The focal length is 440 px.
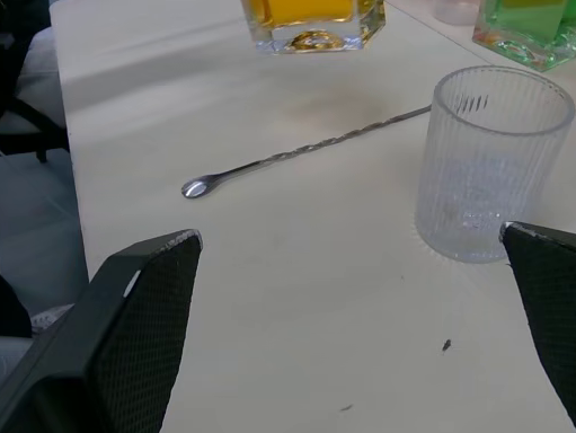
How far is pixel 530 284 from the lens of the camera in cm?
9.1

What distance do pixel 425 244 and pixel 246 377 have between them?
13.3 centimetres

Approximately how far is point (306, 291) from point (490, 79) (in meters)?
0.158

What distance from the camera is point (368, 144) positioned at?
341 millimetres

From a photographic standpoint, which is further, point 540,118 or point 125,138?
point 125,138

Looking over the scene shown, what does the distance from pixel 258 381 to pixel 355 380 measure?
0.047m

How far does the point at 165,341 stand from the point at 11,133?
1.142 metres

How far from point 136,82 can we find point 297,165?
0.205 meters

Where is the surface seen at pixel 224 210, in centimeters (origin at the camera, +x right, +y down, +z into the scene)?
(-4.2, -0.4, 30.1)

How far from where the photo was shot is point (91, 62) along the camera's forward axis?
0.465 m

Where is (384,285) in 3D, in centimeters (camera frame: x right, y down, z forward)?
(5.6, 4.0, 25.2)

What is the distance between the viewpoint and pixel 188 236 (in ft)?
0.320

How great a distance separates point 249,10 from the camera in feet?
1.133

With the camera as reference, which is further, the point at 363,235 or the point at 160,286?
the point at 363,235

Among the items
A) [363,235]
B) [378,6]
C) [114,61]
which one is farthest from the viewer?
[114,61]

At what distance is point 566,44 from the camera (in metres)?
0.402

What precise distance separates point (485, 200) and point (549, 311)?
15.0 centimetres

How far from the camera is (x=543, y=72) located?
0.408m

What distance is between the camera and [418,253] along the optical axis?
26.7cm

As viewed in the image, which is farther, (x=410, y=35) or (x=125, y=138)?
(x=410, y=35)

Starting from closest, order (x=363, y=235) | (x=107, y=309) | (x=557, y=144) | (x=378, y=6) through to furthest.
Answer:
(x=107, y=309)
(x=557, y=144)
(x=363, y=235)
(x=378, y=6)

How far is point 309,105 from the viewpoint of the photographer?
385 millimetres

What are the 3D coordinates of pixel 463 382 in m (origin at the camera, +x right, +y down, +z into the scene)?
(0.085, 0.080, 0.209)
